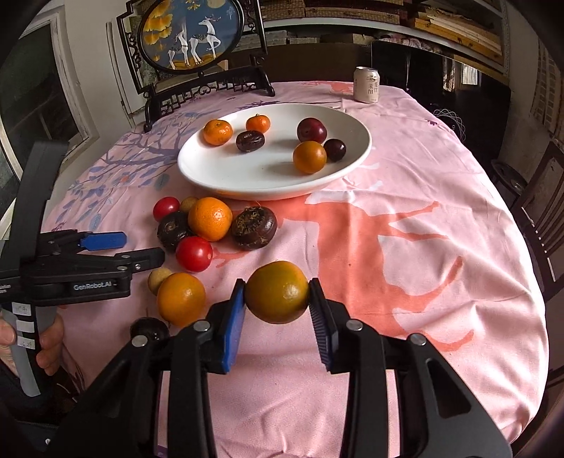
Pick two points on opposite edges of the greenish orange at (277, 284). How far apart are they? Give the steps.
Actual size ≈ 3.4 cm
Opposite edges: (274, 323), (279, 260)
Size in the image = √((279 − 274)² + (323 − 260)²) = 63 px
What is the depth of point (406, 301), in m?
0.135
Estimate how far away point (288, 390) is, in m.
0.104
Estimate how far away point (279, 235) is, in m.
0.193
